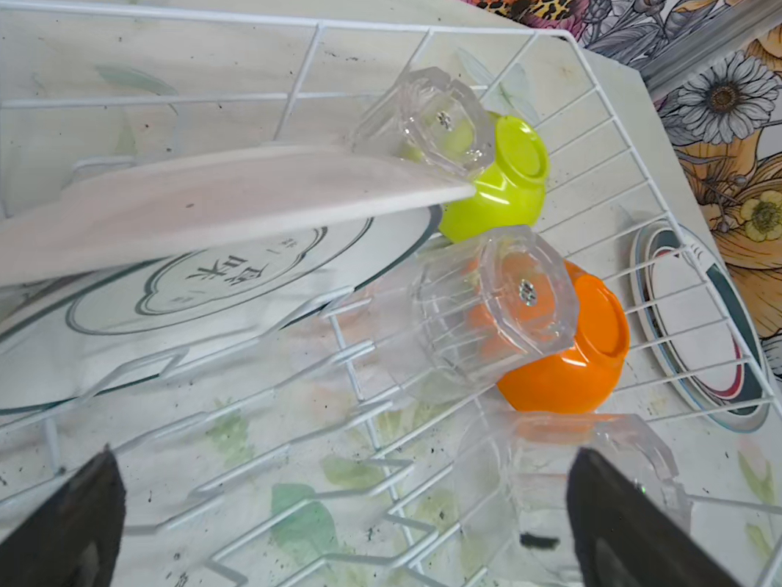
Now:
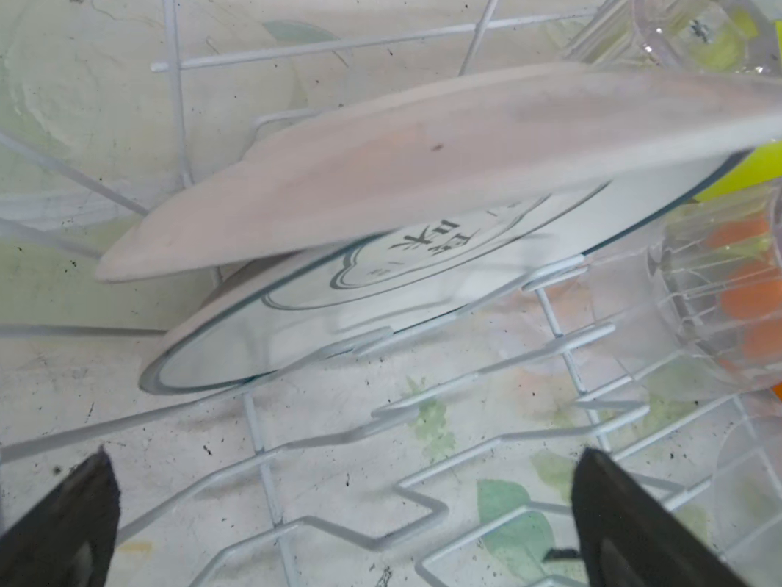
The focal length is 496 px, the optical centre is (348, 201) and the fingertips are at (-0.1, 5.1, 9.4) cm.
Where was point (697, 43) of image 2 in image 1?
[441, 130]
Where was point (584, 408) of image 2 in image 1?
[362, 414]
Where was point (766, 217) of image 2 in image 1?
[477, 259]
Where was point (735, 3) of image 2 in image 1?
[469, 103]
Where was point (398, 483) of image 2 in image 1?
[197, 488]
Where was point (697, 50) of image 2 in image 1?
[439, 135]
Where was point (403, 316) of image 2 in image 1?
[213, 341]
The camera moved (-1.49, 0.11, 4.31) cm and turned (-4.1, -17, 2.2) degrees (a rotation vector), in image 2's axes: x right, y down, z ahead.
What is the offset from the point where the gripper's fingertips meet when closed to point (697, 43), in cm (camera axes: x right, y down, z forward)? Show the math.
Same point in image 1: (441, 130)
Lens distortion: small
With the camera's turn undone = (441, 130) rotated by (4.1, 17, -2.2) degrees = (606, 76)
Shift in x = 606 - 697 = -91 px
Pixels from centre = 606 - 348 = 258 px
Depth = (focal length × move right - pixels from centre × move ahead) / shift = (496 × (-1.49) - 258 × 4.31) / (-91) = (-739.04 - 1111.98) / (-91) = -1851.02 / (-91) = 20.3 cm
Right of the camera ≈ 14.4 cm
Down from the camera ≈ -6.0 cm
From the fingertips = (right, down, depth) - fingertips = (14.4, -6.0, 20.3) - (-0.1, 5.1, 9.4) = (14.5, -11.1, 10.9) cm
Between the fingers? no
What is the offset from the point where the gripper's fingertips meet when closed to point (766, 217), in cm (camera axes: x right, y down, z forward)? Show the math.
Same point in image 1: (477, 259)
Lens distortion: small
With the camera's turn undone = (477, 259) rotated by (4.1, 17, -2.2) degrees = (653, 220)
Shift in x = 653 - 766 = -113 px
Pixels from centre = 653 - 348 = 305 px
Depth = (focal length × move right - pixels from centre × move ahead) / shift = (496 × (-1.49) - 305 × 4.31) / (-113) = (-739.04 - 1314.55) / (-113) = -2053.59 / (-113) = 18.2 cm
Right of the camera = (x - centre x) × depth / focal length = (766 - 348) × 18.2 / 496 = 15.3 cm
Down from the camera = (y - centre y) × depth / focal length = (217 - 201) × 18.2 / 496 = 0.6 cm
From the fingertips = (right, down, depth) - fingertips = (15.3, 0.6, 18.2) - (-0.1, 5.1, 9.4) = (15.4, -4.5, 8.8) cm
Between the fingers? no
